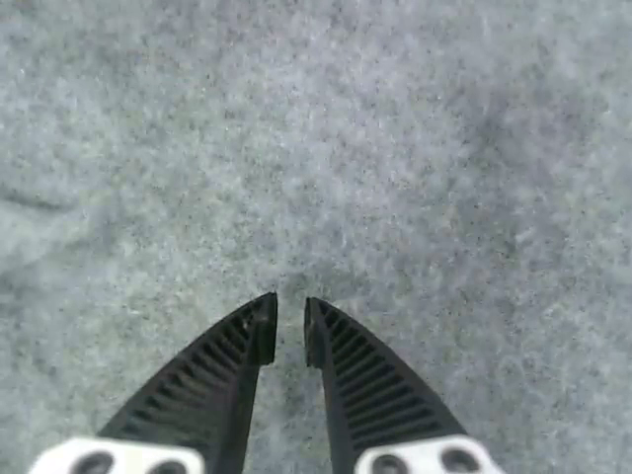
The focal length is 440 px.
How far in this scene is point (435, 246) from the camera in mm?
145

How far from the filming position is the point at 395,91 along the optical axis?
149 mm

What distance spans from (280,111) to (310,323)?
71mm

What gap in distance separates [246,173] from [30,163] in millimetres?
66

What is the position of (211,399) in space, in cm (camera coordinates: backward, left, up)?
(-8.9, 2.2, -3.2)

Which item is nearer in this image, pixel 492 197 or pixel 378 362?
pixel 378 362

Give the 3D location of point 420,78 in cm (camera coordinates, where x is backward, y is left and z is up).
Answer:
(-15.0, -3.2, 5.4)

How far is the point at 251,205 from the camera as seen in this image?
0.14 m

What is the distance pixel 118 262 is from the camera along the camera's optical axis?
136 millimetres

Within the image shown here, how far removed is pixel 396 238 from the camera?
0.14 metres

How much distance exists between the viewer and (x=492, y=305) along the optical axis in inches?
5.71

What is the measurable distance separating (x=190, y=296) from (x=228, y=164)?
43 millimetres

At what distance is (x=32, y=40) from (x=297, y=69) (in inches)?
3.36

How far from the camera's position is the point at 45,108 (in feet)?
0.46

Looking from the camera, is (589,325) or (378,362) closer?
(378,362)

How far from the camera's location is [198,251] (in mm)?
139

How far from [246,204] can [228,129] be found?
2.5 cm

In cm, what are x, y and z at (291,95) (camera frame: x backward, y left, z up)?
(-14.7, 1.1, 4.7)

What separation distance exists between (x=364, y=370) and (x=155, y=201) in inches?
3.30

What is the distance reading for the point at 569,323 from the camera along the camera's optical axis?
0.482 ft

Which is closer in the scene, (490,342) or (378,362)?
(378,362)
